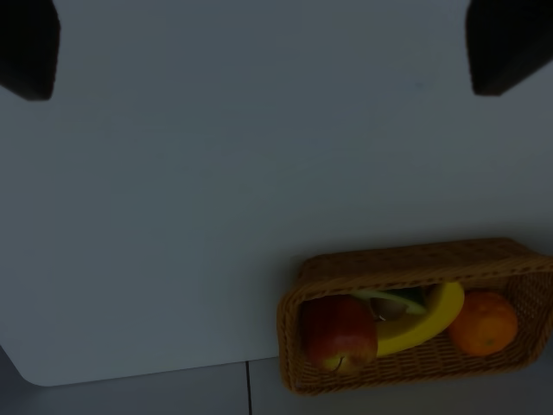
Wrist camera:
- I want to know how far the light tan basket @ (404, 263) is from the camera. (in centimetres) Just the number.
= 51.0
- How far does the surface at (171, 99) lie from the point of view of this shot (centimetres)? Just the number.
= 41.0
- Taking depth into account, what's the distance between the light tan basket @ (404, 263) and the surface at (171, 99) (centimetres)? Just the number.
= 26.9
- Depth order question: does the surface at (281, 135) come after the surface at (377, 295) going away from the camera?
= No
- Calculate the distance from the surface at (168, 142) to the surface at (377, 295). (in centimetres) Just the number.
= 25.0
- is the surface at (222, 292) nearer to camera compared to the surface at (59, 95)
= No
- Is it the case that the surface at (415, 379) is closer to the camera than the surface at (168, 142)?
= No
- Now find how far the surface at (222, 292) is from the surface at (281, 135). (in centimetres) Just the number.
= 21.1
